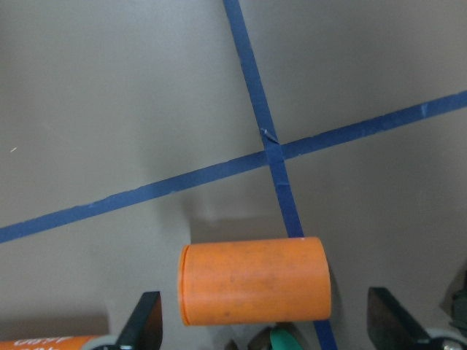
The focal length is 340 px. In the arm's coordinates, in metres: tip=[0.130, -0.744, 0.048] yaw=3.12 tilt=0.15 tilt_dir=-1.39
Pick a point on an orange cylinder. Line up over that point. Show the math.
Orange cylinder: at (255, 281)
Spot straight below the gripper: (260, 285)
Gap right in the image ≈ -0.002 m
Gap up in the image ≈ 0.002 m
Image right, in the arm's axes = (cos(yaw), sin(yaw)) = (cos(3.12), sin(3.12)) = (-1.000, 0.022)
Image up, in the arm's axes = (-sin(yaw), cos(yaw)) = (-0.022, -1.000)
Move = gap right · image right + gap up · image up = -0.002 · (-1.000, 0.022) + 0.002 · (-0.022, -1.000) = (0.002, -0.002) m
Target = tip + move = (0.130, -0.744) + (0.002, -0.002) = (0.132, -0.746) m
Distance to move = √(0.002² + (-0.002)²) = 0.003 m
Lined up before the move (within 0.02 m)? 0.003 < 0.02, so yes
